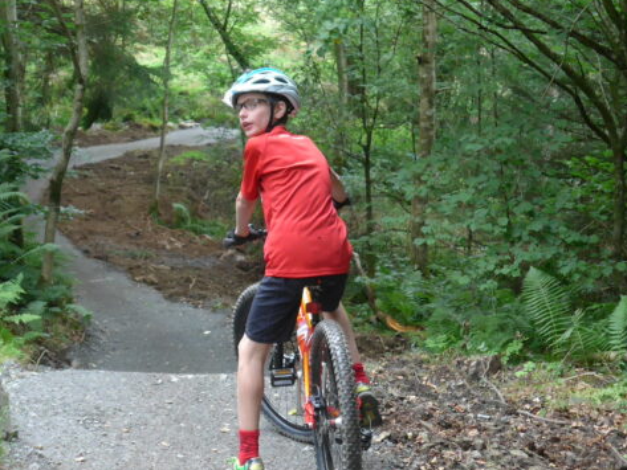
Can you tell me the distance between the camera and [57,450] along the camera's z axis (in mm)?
4842

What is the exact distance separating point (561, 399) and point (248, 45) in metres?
12.0

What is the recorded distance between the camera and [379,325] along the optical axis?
1136cm

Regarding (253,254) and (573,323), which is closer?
(573,323)

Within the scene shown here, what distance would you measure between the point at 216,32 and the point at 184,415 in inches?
513

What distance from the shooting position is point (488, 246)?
9260mm

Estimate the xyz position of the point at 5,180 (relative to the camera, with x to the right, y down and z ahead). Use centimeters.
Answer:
(-384, -68, 1079)

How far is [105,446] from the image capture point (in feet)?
16.3

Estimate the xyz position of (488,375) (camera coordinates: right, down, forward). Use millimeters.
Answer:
(1254, 1008, 6518)

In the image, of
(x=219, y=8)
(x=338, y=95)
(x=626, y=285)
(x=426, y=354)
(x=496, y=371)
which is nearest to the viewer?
(x=496, y=371)

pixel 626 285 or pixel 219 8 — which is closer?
pixel 626 285

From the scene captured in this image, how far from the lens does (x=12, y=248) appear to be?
9.36 m

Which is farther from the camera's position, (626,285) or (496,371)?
(626,285)

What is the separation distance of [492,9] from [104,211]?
1028 centimetres

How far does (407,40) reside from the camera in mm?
12909

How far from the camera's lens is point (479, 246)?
12.1 metres

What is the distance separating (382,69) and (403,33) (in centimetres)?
59

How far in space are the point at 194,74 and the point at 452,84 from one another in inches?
344

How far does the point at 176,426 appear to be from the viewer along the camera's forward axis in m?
5.39

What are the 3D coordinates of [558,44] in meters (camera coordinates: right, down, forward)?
(2.31, -1.81, 8.47)

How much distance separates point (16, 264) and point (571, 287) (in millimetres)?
5751

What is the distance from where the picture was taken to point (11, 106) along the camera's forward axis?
12385 millimetres

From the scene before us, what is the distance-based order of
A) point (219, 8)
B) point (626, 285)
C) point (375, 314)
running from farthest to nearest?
point (219, 8), point (375, 314), point (626, 285)
